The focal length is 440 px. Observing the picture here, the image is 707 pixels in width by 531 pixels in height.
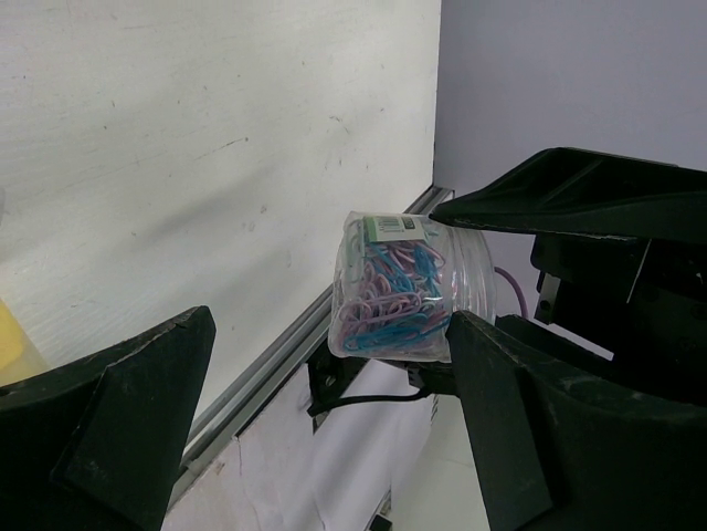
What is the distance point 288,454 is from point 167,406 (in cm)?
31.8

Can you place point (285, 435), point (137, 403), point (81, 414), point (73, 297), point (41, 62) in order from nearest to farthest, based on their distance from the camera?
point (81, 414) → point (137, 403) → point (41, 62) → point (73, 297) → point (285, 435)

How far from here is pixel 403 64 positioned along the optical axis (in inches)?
16.70

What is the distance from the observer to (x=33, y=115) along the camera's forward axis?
0.158 metres

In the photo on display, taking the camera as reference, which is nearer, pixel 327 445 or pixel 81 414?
pixel 81 414

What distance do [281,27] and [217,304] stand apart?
174 millimetres

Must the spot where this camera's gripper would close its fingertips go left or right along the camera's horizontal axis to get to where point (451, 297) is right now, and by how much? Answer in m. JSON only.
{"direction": "right", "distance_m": 0.044}

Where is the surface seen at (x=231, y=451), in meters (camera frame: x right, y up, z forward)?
(-0.083, -0.133, 0.315)

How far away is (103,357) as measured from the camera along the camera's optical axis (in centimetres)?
9.9

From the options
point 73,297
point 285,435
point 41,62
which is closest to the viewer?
point 41,62

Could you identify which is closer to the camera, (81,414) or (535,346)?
(81,414)

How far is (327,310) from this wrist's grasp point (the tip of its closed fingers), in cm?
25.5

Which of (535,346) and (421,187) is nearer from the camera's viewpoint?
(535,346)

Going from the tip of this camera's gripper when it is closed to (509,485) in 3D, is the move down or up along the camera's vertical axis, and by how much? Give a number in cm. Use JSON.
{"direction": "down", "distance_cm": 3.1}

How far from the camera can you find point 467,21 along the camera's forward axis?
52.6cm

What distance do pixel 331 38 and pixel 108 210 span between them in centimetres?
20.5

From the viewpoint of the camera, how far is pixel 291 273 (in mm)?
335

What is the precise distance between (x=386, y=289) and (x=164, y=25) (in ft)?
0.515

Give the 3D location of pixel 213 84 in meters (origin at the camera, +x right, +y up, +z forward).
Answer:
(-0.069, 0.097, 0.227)

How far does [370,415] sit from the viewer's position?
60.2cm

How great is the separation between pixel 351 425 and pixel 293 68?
1.396 ft

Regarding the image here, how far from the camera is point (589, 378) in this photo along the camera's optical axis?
87mm

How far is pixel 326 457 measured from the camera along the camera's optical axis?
1.639 feet

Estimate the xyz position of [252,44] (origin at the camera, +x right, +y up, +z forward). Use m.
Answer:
(-0.053, 0.127, 0.244)

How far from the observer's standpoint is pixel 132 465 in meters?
0.097

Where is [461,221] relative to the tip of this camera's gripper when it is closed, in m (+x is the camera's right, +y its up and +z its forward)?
(0.049, 0.035, 0.015)

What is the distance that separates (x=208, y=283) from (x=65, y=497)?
0.190 meters
